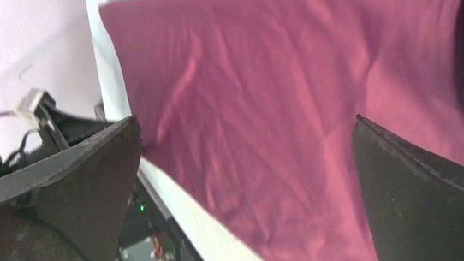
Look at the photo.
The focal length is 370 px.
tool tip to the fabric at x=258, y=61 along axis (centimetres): 9.4
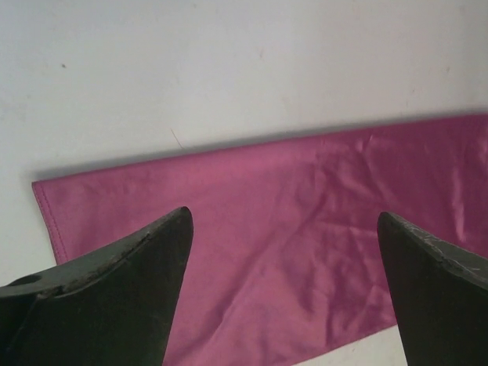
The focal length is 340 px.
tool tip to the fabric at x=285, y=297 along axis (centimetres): 4.7
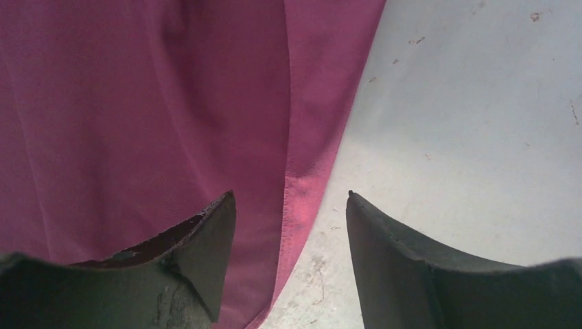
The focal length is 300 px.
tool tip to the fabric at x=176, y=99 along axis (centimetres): 5.9
